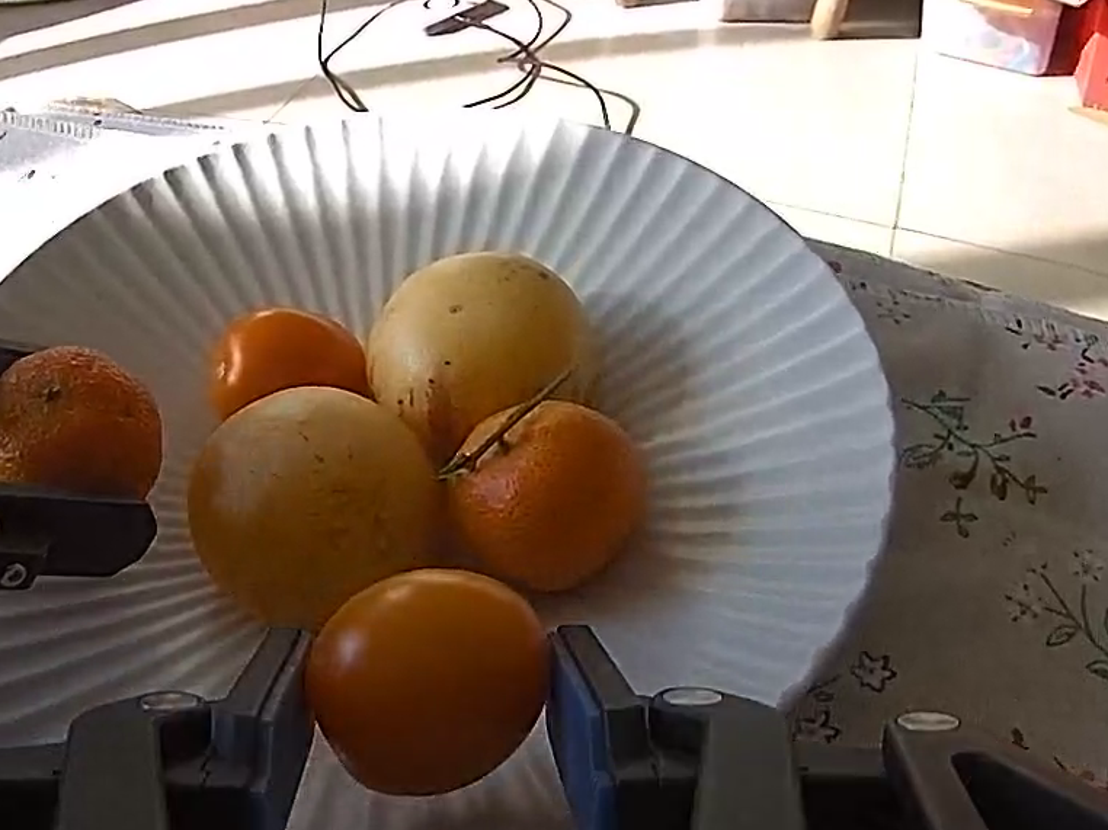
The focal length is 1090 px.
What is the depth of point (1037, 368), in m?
0.240
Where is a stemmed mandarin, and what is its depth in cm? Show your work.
Location: (547, 493)
Endpoints: (470, 436), (622, 548)
Size in pixels = sqrt((622 - 470)^2 + (548 - 436)^2) = 189 px
Actual size: about 3.4 cm
Depth = focal length * actual size / size in pixels = 1090 * 3.4 / 189 = 19.6 cm
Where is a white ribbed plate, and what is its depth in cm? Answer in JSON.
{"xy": [772, 348], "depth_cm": 21.9}
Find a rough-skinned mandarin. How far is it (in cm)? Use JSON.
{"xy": [74, 420], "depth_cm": 18.9}
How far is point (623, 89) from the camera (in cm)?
96.1
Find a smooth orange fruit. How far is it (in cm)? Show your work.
Location: (288, 362)
Endpoints: (211, 369), (360, 344)
Size in pixels = sqrt((360 - 211)^2 + (369 - 344)^2) = 151 px
Actual size: about 3.3 cm
Depth = focal length * actual size / size in pixels = 1090 * 3.3 / 151 = 23.8 cm
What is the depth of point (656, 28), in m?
1.044
